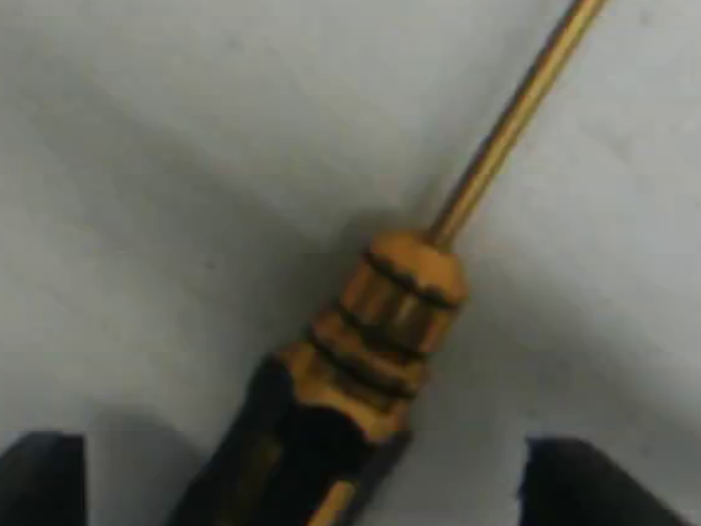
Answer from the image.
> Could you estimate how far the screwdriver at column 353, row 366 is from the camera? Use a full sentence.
The z-distance from the camera to the screwdriver at column 353, row 366 is 11.9 centimetres.
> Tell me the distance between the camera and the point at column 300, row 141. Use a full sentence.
The camera's distance to the point at column 300, row 141 comes out to 12.4 centimetres.
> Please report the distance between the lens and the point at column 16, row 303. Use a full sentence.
The picture puts the point at column 16, row 303 at a depth of 12.9 centimetres.
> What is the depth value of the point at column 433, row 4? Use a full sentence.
The camera's distance to the point at column 433, row 4 comes out to 12.1 centimetres.
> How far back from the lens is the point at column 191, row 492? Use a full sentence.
The point at column 191, row 492 is at a depth of 12.8 centimetres.
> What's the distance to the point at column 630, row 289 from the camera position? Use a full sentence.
In this image, the depth of the point at column 630, row 289 is roughly 12.7 centimetres.
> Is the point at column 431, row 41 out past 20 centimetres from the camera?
No.
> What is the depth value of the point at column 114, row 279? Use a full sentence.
Seen from the camera, the point at column 114, row 279 lies at a depth of 12.8 centimetres.
